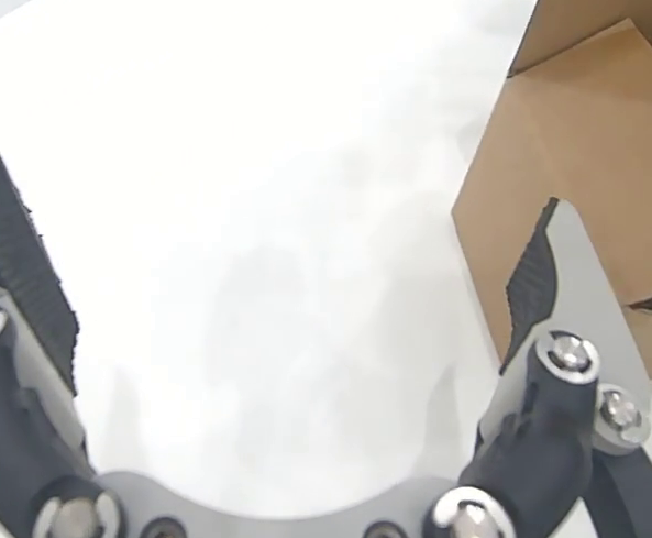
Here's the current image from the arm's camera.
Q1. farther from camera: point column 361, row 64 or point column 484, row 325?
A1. Point column 361, row 64.

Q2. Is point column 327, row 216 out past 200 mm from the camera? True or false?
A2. True.

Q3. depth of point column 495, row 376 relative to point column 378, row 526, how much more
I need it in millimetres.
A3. 141 mm.

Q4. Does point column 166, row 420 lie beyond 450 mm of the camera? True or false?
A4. False.

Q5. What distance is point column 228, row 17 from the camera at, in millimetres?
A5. 297 mm.

